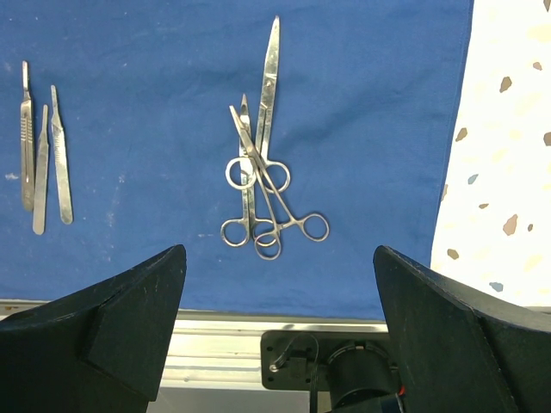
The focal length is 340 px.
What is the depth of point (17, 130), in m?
0.29
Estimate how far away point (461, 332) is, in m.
0.08
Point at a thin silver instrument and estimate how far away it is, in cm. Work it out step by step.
Position in the image: (62, 174)
Opposite edges: (53, 85), (67, 224)
Size in pixels = sqrt((67 - 53)**2 + (224 - 85)**2) = 140 px
Actual size ~ 12.4 cm
Distance from the camera = focal length * actual size / size in pixels = 340 * 12.4 / 140 = 30.1 cm
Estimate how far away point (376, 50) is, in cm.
25.6
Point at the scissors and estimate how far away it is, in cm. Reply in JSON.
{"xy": [272, 55], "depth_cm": 26.0}
